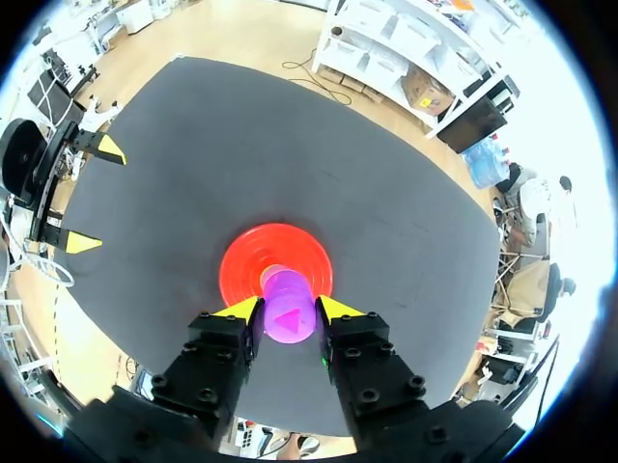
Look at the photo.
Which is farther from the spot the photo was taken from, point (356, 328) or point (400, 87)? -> Point (400, 87)
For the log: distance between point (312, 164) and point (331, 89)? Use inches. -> 51.9 inches
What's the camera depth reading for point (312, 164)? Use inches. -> 13.7 inches
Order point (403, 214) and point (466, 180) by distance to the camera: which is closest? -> Point (403, 214)
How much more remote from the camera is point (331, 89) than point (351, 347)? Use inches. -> 47.1 inches
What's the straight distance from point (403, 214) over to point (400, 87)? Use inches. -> 57.2 inches
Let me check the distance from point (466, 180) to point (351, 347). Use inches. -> 76.9 inches
